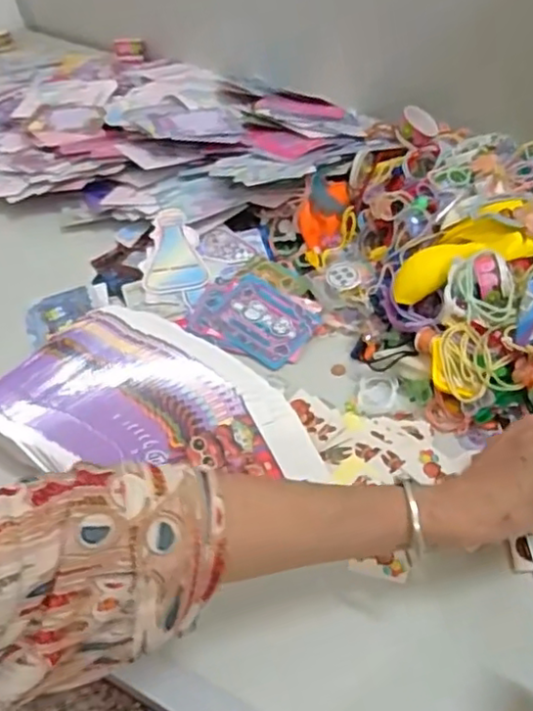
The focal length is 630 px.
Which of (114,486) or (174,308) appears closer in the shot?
(114,486)

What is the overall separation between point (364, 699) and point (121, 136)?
61.8 cm

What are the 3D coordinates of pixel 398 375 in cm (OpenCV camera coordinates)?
(10.5, 1.8, 49.2)

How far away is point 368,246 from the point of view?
0.589 meters

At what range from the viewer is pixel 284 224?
62.1cm

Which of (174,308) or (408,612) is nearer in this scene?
(408,612)

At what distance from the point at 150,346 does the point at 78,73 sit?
1.750 feet

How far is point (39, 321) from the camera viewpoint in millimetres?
609

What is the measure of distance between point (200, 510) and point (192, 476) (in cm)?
1.8

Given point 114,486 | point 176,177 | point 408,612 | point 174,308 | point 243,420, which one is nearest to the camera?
point 114,486

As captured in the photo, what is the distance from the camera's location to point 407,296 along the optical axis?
493mm

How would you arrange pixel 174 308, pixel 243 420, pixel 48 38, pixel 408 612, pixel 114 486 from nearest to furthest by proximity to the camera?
pixel 114 486, pixel 408 612, pixel 243 420, pixel 174 308, pixel 48 38

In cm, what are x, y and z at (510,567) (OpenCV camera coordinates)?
(15.9, 13.9, 37.7)

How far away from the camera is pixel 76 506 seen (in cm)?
28.9

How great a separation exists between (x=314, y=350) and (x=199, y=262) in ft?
0.448

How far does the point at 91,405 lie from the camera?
18.43 inches

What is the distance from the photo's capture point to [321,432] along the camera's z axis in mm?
473

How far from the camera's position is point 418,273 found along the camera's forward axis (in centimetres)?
49.1

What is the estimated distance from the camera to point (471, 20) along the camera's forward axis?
678 mm

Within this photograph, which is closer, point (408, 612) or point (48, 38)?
point (408, 612)

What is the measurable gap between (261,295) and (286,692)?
13.25 inches

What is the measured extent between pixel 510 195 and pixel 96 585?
41.8cm

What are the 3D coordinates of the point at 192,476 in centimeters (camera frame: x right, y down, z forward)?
(-3.5, 6.0, 30.8)
